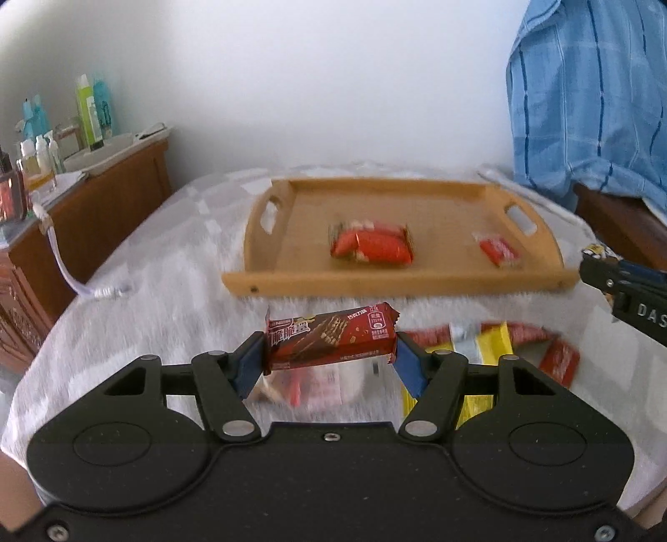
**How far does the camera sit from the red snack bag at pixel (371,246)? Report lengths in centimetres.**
29.7 centimetres

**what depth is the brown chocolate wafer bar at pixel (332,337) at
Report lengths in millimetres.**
141 millimetres

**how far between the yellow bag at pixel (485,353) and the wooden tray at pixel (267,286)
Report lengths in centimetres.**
19.4 centimetres

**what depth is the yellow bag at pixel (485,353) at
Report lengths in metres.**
0.197 metres

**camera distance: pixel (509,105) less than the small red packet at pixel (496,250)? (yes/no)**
no

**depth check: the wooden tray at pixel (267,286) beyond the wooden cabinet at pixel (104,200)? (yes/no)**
no

